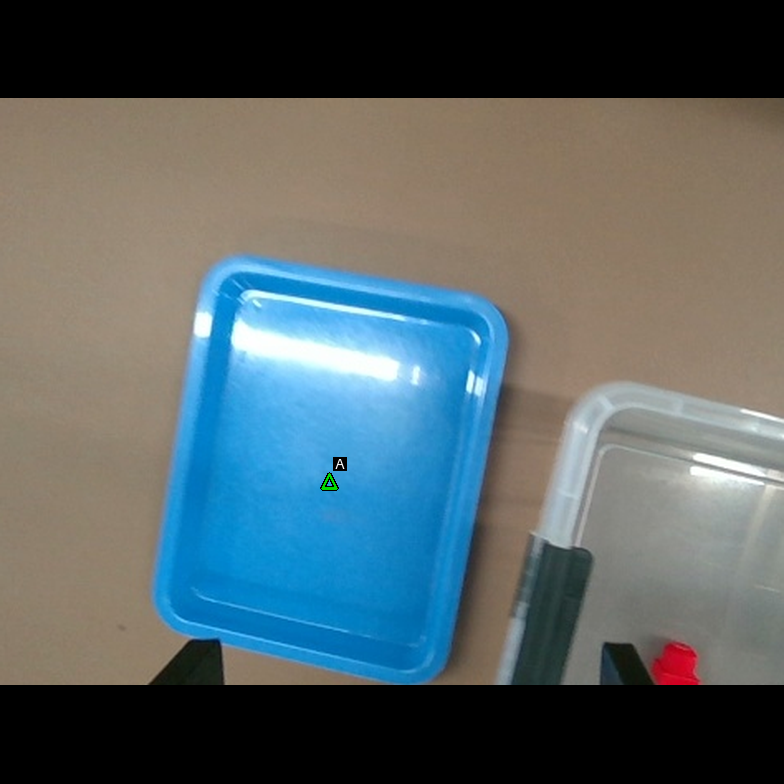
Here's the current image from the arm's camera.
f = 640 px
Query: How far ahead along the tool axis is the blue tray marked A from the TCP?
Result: Around 40.5 cm.
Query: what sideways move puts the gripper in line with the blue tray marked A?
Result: 9.8 cm left.
